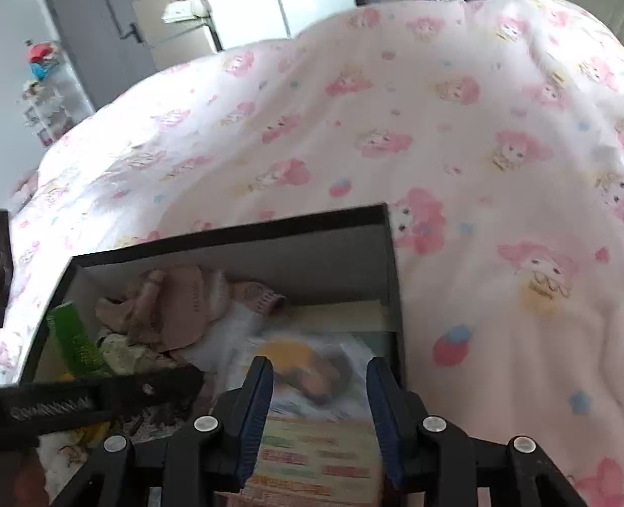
Can you tell if pixel column 172, row 214 is closer to the camera than pixel column 241, row 246?
No.
Of pixel column 68, row 366 and pixel column 177, row 232, which one is farther from the camera?
Pixel column 177, row 232.
i need the depth for pixel column 449, row 77
About 466mm.
Checking: how far is pixel column 266, row 331 from my camera right now?
About 207mm.
Estimate depth: pixel column 573, row 302.
About 187mm.
Can you measure pixel column 241, row 246 to pixel column 177, row 232?
About 192mm.
